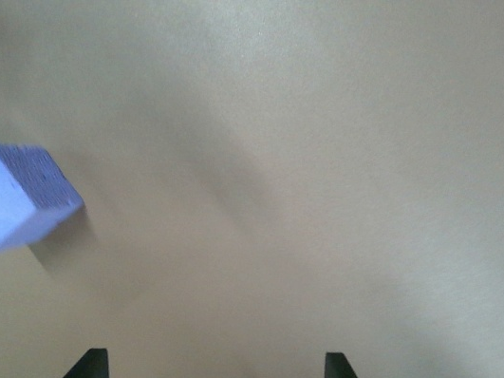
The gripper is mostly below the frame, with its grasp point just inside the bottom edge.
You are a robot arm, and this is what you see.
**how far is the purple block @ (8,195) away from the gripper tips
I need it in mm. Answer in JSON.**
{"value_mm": 203}

